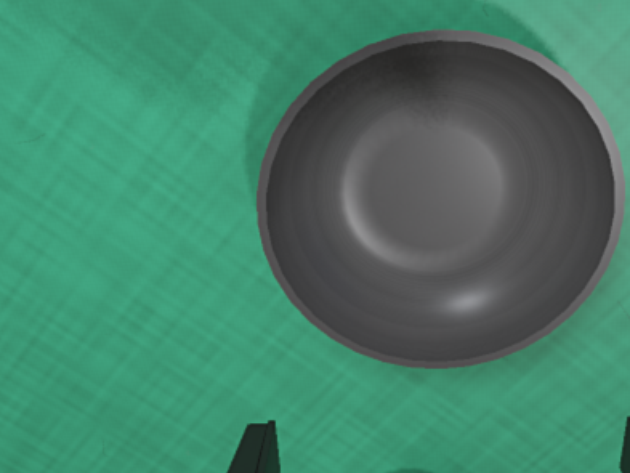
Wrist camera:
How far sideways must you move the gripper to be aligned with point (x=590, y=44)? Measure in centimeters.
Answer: Best guess: 5.2 cm to the right.
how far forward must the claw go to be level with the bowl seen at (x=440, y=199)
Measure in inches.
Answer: 4.7 in along the approach axis.
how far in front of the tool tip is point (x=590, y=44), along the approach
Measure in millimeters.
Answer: Looks like 125 mm.
